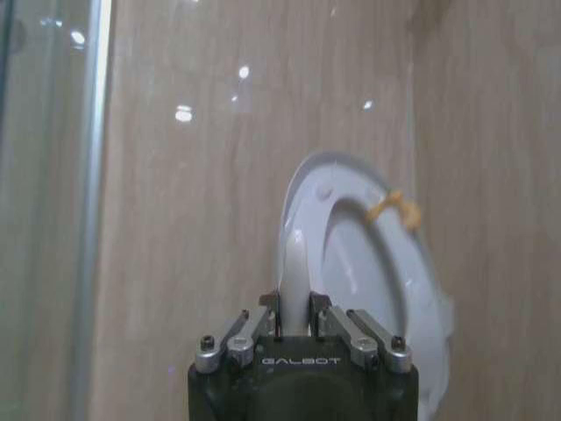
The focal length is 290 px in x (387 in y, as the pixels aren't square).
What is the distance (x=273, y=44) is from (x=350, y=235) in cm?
57.8

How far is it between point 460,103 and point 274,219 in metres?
0.688

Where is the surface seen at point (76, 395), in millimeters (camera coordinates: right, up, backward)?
(-476, -317, -659)

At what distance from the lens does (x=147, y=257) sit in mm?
758

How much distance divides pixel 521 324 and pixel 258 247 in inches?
28.54

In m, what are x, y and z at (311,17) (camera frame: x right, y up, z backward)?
(0.110, 0.528, -1.019)

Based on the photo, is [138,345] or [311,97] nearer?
[138,345]

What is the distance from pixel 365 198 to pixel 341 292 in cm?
18.1

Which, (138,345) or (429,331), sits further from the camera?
(138,345)

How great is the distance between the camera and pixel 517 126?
76.8cm

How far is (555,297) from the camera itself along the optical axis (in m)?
0.665

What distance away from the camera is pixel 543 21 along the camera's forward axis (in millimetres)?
717

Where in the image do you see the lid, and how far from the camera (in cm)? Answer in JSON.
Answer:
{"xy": [351, 264], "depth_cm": 67.7}

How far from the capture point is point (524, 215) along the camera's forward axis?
0.735 metres

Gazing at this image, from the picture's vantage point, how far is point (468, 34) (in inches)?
35.91

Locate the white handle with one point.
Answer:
(295, 273)

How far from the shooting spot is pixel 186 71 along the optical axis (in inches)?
34.02

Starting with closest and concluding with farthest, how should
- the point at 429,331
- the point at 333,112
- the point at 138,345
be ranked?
the point at 429,331, the point at 138,345, the point at 333,112

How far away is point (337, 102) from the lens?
1028mm
